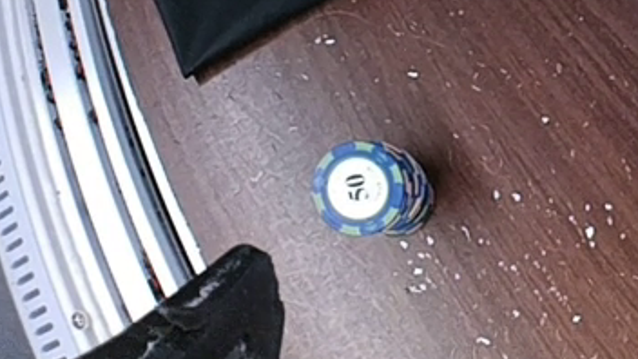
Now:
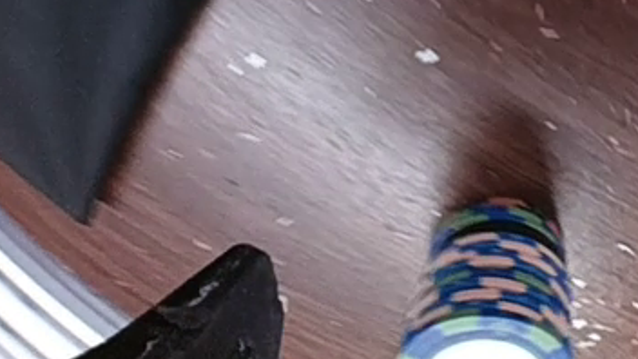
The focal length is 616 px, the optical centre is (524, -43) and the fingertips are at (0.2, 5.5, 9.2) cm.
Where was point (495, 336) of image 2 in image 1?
[375, 160]
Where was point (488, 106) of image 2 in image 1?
[429, 111]
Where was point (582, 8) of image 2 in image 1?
[497, 83]
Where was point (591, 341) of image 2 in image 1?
[419, 289]
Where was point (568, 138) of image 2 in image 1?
[462, 147]
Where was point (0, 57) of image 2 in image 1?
out of view
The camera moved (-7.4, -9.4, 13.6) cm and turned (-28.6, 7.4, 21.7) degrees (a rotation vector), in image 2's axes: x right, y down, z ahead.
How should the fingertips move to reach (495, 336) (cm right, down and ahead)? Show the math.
In image 1: (375, 160)
Lens distortion: noticeable, but triangulation still works here
With the camera's turn undone = (375, 160) rotated by (28.6, -7.4, -21.7) degrees = (327, -92)
Shift in y = -92 - 336 = -428 px
Pixels from centre = -92 - (-43) = -49 px
Depth = (focal length · move down - pixels from centre · move ahead) / shift = (616 · (-9.4) - (-49) · 13.6) / (-428) = (-5790.4 - (-666.4)) / (-428) = -5124 / (-428) = 12.0 cm
Right of the camera ≈ -0.6 cm
Down from the camera ≈ 8.5 cm
Offset = (right, down, depth) - fingertips = (-0.6, 8.5, 12.0) - (0.2, 5.5, 9.2) = (-0.8, 3.0, 2.8) cm
Between the fingers? no
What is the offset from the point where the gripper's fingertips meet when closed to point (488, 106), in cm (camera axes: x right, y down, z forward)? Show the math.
In image 1: (429, 111)
Lens distortion: small
With the camera's turn undone = (429, 111) rotated by (28.6, -7.4, -21.7) degrees = (354, -155)
Shift in y = -155 - 106 = -261 px
Pixels from centre = -155 - (-43) = -112 px
Depth = (focal length · move down - pixels from centre · move ahead) / shift = (616 · (-9.4) - (-112) · 13.6) / (-261) = (-5790.4 - (-1523.2)) / (-261) = -4267.2 / (-261) = 16.3 cm
Right of the camera = (x - centre x) · depth / focal length = (488 - 524) · 16.3 / 616 = -1.0 cm
Down from the camera = (y - centre y) · depth / focal length = (106 - (-43)) · 16.3 / 616 = 3.9 cm
Offset = (right, down, depth) - fingertips = (-1.0, 3.9, 16.3) - (0.2, 5.5, 9.2) = (-1.2, -1.6, 7.1) cm
Between the fingers? no
